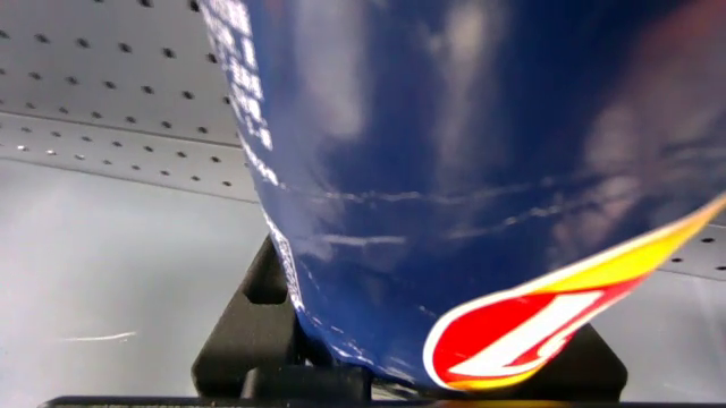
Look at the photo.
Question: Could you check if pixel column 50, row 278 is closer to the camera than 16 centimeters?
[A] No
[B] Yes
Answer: [A] No

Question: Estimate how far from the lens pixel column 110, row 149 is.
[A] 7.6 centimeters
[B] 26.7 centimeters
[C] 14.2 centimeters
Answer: [B] 26.7 centimeters

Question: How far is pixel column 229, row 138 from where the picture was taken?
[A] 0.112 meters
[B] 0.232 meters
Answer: [B] 0.232 meters

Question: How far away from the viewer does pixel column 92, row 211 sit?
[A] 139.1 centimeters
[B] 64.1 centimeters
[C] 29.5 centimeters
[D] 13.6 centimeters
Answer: [C] 29.5 centimeters

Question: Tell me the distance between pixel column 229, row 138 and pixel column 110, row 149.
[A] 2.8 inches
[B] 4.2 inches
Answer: [B] 4.2 inches

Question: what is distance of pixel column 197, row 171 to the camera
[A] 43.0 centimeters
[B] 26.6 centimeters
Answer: [B] 26.6 centimeters

